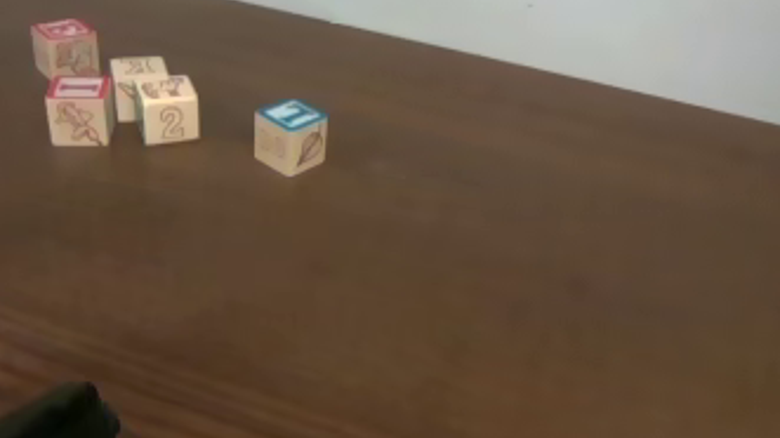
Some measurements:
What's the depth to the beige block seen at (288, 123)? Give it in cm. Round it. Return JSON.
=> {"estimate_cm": 44}
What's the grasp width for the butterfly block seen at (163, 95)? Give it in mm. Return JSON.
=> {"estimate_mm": 32}
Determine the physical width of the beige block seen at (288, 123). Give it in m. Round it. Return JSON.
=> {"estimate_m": 0.04}
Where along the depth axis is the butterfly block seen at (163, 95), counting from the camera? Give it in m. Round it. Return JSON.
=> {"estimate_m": 0.44}
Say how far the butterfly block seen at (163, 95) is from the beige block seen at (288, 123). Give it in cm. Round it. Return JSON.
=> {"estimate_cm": 8}
